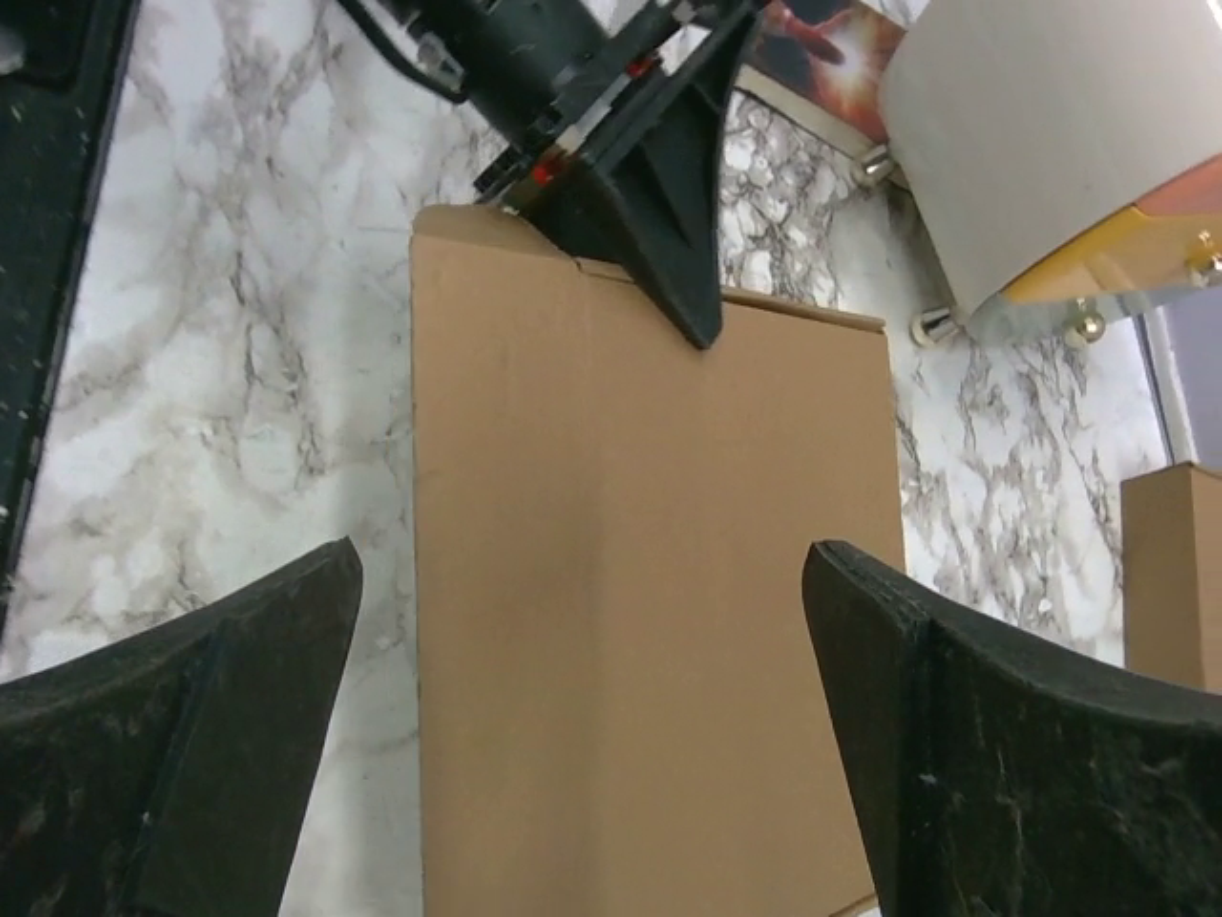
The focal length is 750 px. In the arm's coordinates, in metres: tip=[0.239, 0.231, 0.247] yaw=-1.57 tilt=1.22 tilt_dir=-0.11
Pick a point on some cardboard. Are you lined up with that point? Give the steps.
Cardboard: at (625, 488)
Going straight down, the gripper lands at: (500, 607)
Offset right in the picture ≈ 0.044 m
Offset up in the picture ≈ 0.043 m
Picture right, in the arm's axes = (cos(yaw), sin(yaw)) = (cos(-1.57), sin(-1.57)) = (0.001, -1.000)
Picture up, in the arm's axes = (-sin(yaw), cos(yaw)) = (1.000, 0.001)
Move = offset right * picture right + offset up * picture up = 0.044 * (0.001, -1.000) + 0.043 * (1.000, 0.001) = (0.043, -0.044) m
Goal = tip + move = (0.239, 0.231) + (0.043, -0.044) = (0.282, 0.187) m
Distance to move = sqrt(0.043^2 + (-0.044)^2) = 0.062 m
Lined up (within 0.02 m)? 0.062 >= 0.02, so no
